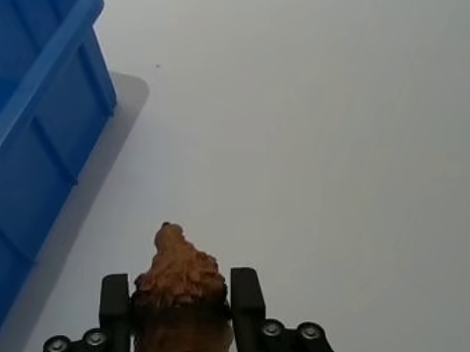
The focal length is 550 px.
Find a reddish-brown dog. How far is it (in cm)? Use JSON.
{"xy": [177, 327], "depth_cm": 15.6}
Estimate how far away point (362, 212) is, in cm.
23.9
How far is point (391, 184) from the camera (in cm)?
24.5
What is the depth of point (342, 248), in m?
0.231
